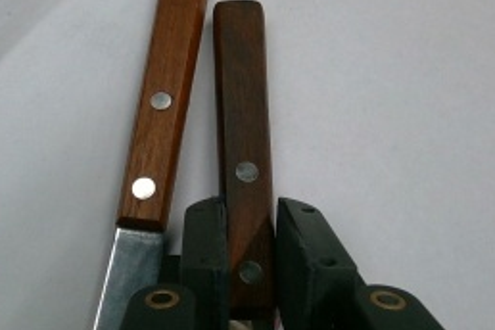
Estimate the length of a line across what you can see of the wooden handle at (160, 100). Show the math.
Real size ≈ 1.4 cm
Edge pixels: (140, 97), (187, 106)
Size in pixels = √((187 - 140)² + (106 - 97)²) = 48 px
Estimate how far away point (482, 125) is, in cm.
12.8
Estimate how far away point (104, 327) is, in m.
0.092
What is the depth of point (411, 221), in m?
0.118
